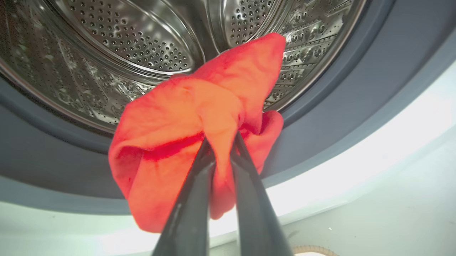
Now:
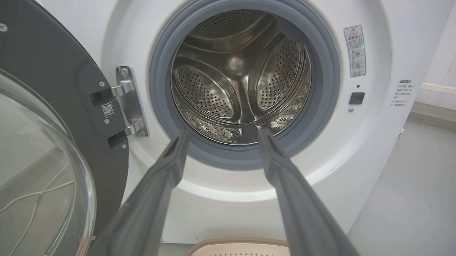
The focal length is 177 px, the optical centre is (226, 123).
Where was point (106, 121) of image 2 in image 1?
out of view
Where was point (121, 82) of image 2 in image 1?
out of view
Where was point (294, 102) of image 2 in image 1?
[284, 30]
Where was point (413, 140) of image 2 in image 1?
hidden
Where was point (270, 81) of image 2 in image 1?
out of view
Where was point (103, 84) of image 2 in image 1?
out of view
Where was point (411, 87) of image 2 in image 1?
out of view
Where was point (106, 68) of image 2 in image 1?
out of view
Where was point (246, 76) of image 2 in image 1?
out of view
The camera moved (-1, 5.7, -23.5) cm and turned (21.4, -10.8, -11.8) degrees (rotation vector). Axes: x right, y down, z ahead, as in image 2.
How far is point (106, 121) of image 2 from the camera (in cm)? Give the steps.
In image 1: out of view, so can't triangulate
Depth by eye ≈ 27.2 cm
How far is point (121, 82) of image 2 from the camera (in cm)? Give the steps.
In image 1: out of view, so can't triangulate
Depth by eye ≈ 30.9 cm
